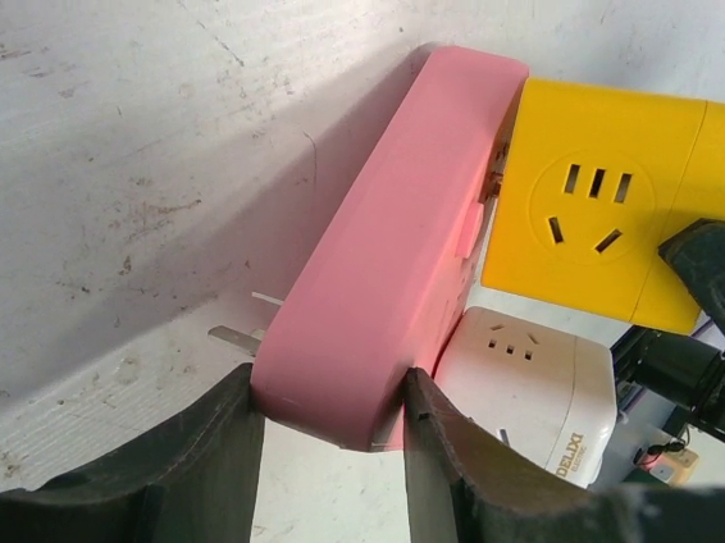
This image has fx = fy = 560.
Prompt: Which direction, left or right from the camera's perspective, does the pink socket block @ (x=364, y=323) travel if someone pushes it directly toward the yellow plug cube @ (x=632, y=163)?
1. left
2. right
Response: 2

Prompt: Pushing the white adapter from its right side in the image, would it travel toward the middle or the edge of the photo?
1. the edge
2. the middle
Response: 2

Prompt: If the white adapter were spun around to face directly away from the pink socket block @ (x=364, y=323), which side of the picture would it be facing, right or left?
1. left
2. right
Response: 2

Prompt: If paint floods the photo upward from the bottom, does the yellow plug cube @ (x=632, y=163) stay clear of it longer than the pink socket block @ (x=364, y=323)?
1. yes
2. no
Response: 1

